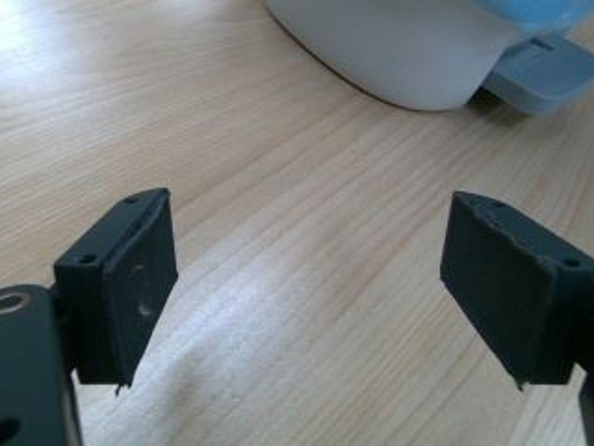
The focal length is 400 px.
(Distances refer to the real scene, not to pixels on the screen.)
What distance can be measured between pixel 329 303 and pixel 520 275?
8.0 cm

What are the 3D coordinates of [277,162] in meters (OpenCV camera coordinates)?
(-0.009, -0.028, 0.188)

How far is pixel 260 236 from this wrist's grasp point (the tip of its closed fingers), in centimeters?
5.8

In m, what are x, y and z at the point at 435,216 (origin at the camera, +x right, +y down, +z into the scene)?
(0.062, -0.003, 0.182)

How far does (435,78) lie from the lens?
0.203 meters

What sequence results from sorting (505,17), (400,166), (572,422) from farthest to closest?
1. (400,166)
2. (505,17)
3. (572,422)

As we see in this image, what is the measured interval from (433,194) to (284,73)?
0.351ft

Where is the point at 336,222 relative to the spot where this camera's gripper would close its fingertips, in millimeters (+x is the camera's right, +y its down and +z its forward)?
(16, 4, 65)

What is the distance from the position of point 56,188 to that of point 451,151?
18.6 centimetres

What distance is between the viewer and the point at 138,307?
0.083 meters

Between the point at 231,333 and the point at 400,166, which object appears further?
the point at 400,166

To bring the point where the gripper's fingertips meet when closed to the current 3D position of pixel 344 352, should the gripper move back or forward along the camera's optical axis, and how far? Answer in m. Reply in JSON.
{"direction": "forward", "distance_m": 0.033}

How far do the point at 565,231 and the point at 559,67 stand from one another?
0.296ft

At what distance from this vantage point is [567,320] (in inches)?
2.93

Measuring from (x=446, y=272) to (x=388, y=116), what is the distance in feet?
0.427

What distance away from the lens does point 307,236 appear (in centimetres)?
16.6

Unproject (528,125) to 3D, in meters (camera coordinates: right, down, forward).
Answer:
(0.131, -0.055, 0.231)

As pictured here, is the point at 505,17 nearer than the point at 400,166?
Yes

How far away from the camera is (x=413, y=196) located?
0.188 meters

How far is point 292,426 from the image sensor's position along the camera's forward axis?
0.125 meters

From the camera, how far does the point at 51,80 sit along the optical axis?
0.198 meters

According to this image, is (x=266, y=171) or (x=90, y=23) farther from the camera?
(x=90, y=23)

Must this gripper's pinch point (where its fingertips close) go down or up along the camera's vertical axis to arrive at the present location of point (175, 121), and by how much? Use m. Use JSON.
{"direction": "up", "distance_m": 0.045}

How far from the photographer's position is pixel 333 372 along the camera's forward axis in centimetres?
13.7

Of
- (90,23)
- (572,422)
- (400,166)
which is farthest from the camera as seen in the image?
(90,23)

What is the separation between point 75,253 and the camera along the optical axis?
73mm

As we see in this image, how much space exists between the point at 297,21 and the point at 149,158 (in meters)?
0.127
